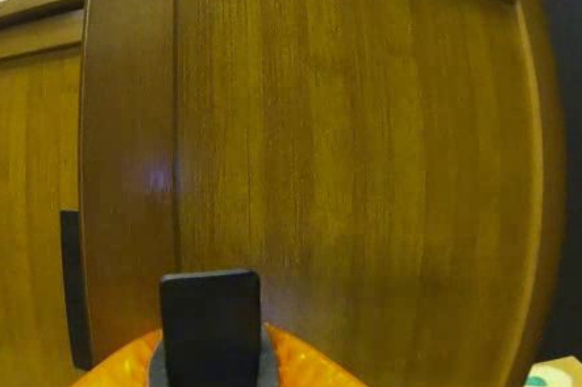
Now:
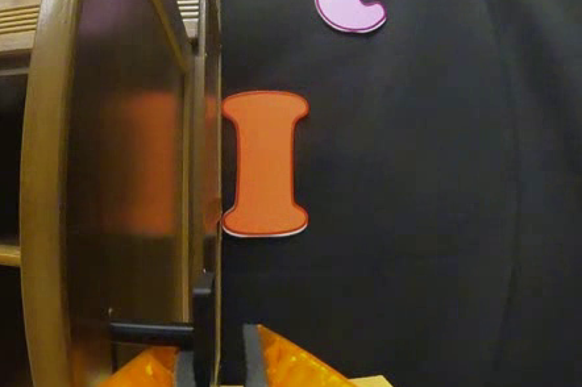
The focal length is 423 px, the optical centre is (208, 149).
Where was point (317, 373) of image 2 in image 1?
on the gripper
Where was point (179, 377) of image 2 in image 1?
on the gripper
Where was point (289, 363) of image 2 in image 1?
on the gripper
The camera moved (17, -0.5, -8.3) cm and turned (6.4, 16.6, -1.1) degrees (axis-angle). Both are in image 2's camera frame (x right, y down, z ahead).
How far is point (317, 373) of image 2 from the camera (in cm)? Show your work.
In image 1: it moves with the camera, so can't triangulate
Depth by eye ≈ 10.0 cm
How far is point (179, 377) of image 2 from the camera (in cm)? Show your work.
In image 1: it moves with the camera, so can't triangulate
Depth by eye ≈ 10.2 cm
